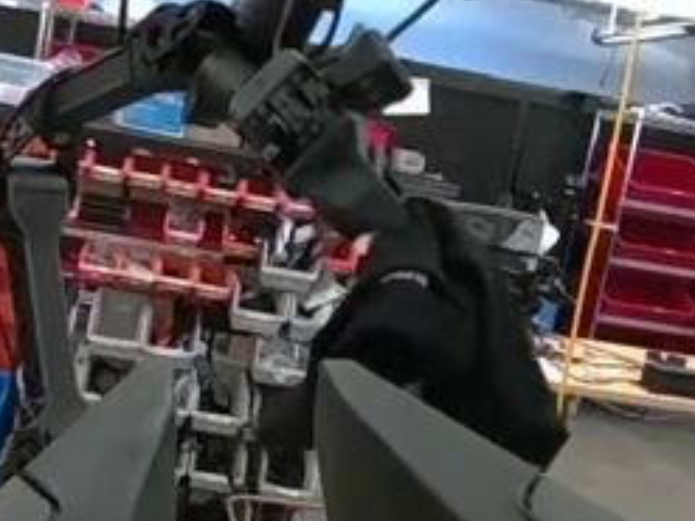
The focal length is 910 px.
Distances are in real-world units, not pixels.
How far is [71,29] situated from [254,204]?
2.301 m

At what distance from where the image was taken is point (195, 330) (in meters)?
2.490

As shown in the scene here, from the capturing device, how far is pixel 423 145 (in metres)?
5.265

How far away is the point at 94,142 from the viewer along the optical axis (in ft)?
7.952

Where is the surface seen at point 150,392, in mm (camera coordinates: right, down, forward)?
(-20, 14, 93)

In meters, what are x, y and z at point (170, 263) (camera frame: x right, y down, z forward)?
(-0.485, 0.008, 2.451)

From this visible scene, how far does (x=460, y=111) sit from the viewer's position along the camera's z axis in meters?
5.289

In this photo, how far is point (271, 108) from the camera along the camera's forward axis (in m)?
0.564

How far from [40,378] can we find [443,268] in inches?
16.09

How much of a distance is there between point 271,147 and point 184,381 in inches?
77.30

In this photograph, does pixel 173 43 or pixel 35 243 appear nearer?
pixel 173 43

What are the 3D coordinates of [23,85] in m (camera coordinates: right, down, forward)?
(-1.051, -0.572, 2.834)

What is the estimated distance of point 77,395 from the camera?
79.6cm

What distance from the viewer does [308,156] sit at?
58.4cm

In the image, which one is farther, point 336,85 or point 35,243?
point 35,243

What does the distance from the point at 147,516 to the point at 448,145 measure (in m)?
5.273

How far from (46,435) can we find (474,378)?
0.406 meters

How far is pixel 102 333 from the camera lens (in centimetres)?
246.3

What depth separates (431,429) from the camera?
8.7cm

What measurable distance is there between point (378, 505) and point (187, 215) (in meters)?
2.413
